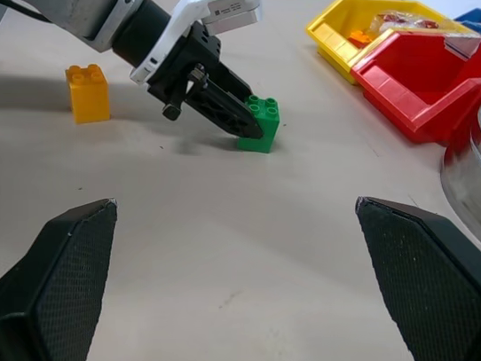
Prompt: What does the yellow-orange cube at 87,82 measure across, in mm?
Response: 29 mm.

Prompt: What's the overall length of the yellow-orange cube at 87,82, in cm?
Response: 4.5 cm.

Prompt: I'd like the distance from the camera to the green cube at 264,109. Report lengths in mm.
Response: 300 mm.

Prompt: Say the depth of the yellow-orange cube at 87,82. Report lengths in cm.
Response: 28.3 cm.

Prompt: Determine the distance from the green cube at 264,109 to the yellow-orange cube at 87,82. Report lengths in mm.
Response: 149 mm.

